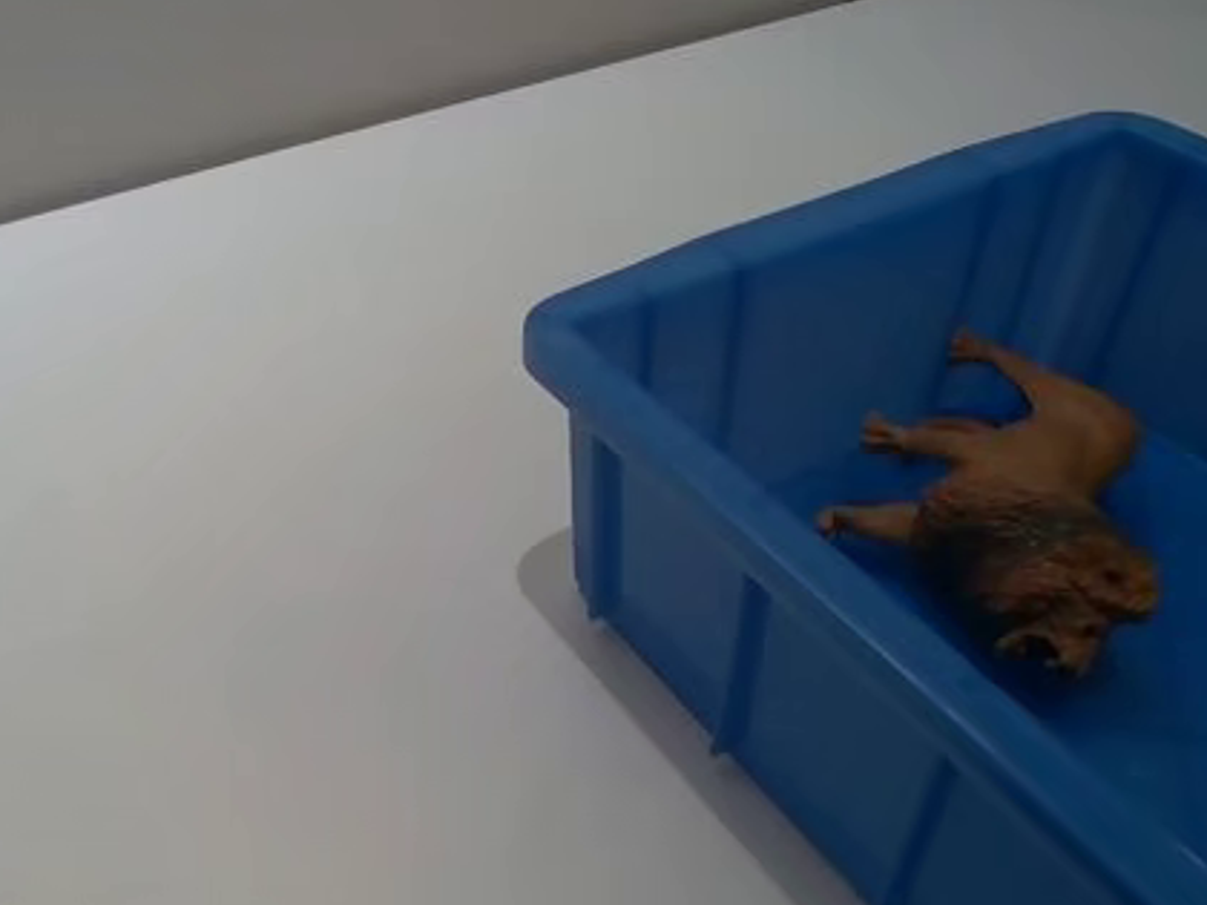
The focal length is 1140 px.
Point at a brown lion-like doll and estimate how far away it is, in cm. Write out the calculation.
Position in the image: (1013, 535)
Edges: (912, 427), (1156, 595)
Apparent size = sqrt((1156 - 912)**2 + (595 - 427)**2) = 296 px
Physical size ~ 6.2 cm
Distance from the camera = focal length * physical size / apparent size = 1140 * 6.2 / 296 = 23.9 cm
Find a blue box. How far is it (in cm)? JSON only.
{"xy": [1096, 851], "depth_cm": 13.5}
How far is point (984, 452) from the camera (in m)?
0.24
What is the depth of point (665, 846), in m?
0.21
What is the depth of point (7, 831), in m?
0.21
